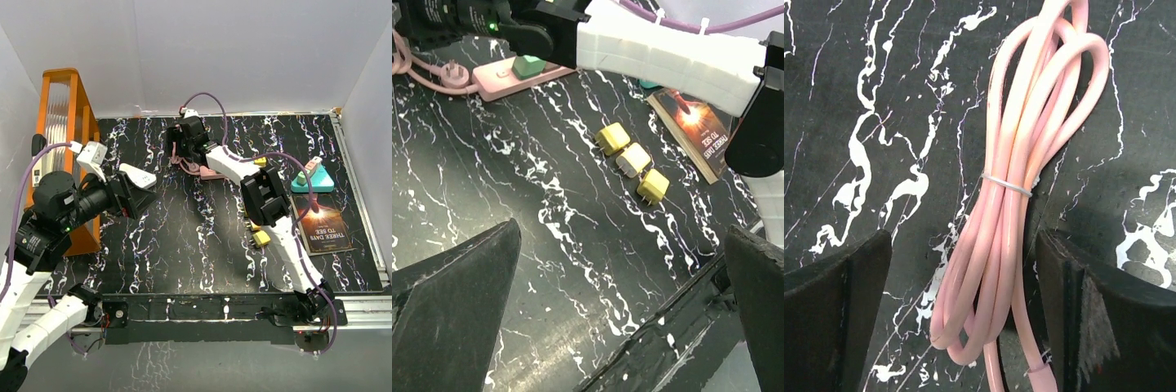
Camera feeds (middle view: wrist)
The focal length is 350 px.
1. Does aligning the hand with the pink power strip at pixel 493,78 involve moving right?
No.
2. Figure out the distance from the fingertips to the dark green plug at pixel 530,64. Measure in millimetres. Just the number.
421
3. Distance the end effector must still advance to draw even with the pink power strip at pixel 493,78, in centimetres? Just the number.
34.8
